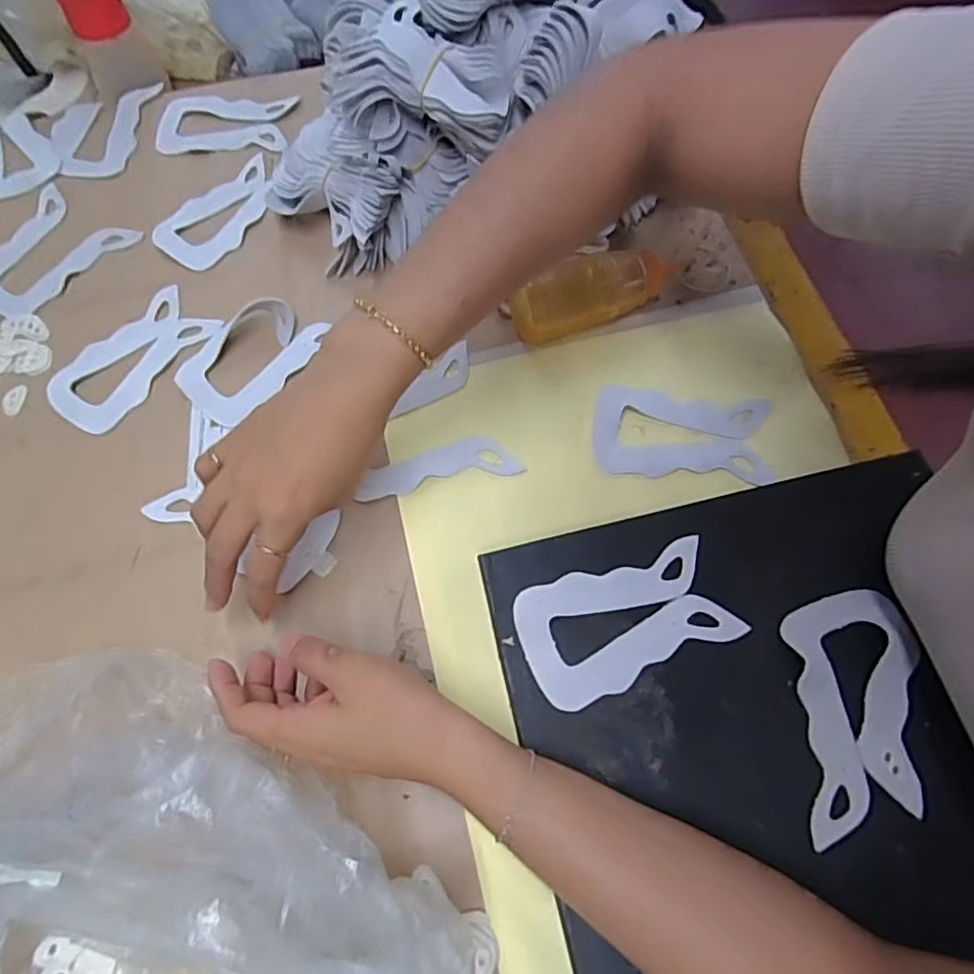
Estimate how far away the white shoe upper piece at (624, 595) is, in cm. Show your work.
Edges: (545, 698), (740, 619)
Actual span ≈ 12.7 cm
Span in the image = √((740 - 545)² + (698 - 619)²) = 210 px
Focal length ≈ 610 px
Depth = focal length × actual span / span in the image = 610 × 12.7 / 210 = 36.9 cm
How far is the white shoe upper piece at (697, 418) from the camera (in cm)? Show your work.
Edges: (594, 453), (771, 469)
Actual span ≈ 12.8 cm
Span in the image = √((771 - 594)² + (469 - 453)²) = 178 px
Depth = focal length × actual span / span in the image = 610 × 12.8 / 178 = 43.9 cm
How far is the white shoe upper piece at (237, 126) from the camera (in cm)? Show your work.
Edges: (160, 116), (292, 111)
Actual span ≈ 12.3 cm
Span in the image = √((292 - 160)² + (116 - 111)²) = 132 px
Depth = focal length × actual span / span in the image = 610 × 12.3 / 132 = 56.8 cm
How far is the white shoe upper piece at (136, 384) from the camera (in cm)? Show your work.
Edges: (51, 407), (179, 295)
Actual span ≈ 13.0 cm
Span in the image = √((179 - 51)² + (407 - 295)²) = 170 px
Depth = focal length × actual span / span in the image = 610 × 13.0 / 170 = 46.6 cm
